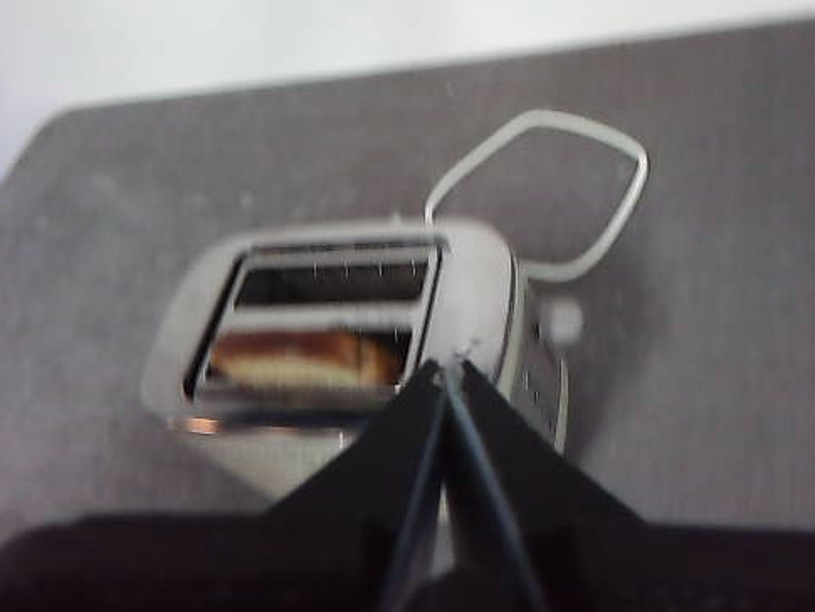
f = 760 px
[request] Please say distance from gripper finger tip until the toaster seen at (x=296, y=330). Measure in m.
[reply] about 0.364 m
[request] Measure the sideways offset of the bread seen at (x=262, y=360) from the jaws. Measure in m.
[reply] 0.123 m left
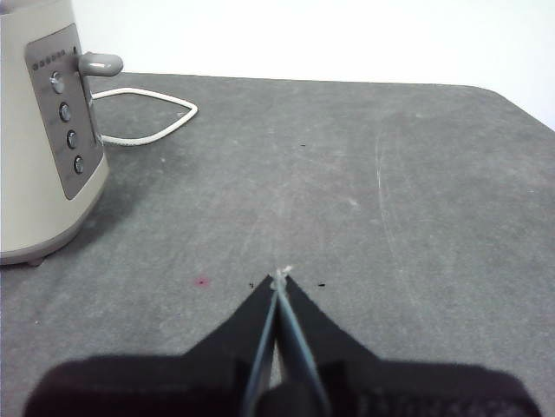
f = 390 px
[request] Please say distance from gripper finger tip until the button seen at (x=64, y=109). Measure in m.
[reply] about 0.235 m
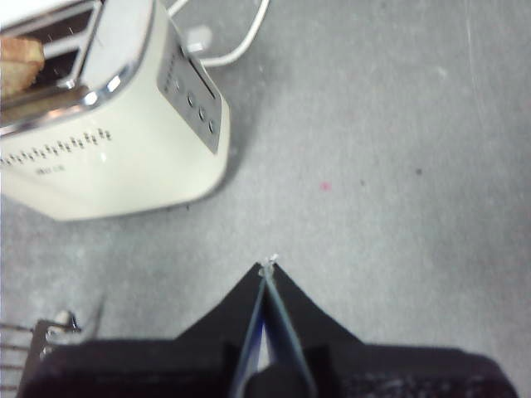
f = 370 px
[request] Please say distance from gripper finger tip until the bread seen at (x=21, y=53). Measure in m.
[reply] about 0.259 m
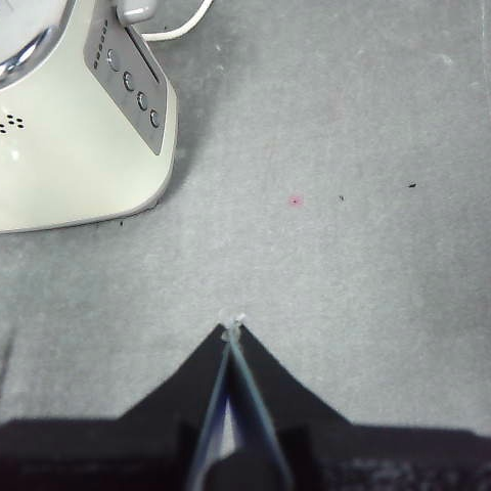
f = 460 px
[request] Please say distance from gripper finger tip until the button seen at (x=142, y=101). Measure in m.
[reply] about 0.268 m
